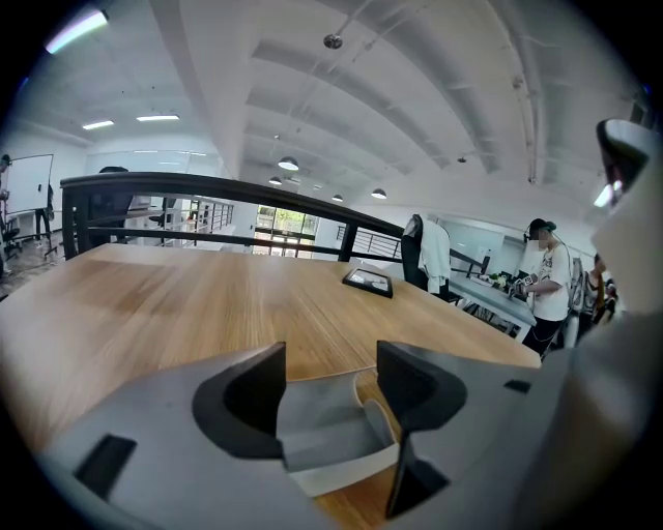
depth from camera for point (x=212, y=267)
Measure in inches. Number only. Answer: 14.1
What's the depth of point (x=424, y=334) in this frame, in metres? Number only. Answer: 0.272
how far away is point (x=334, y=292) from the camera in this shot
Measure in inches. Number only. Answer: 15.4
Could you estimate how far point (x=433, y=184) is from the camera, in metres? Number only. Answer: 3.869
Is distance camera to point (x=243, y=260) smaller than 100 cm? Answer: yes
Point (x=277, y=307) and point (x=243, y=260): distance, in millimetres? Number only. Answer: 292
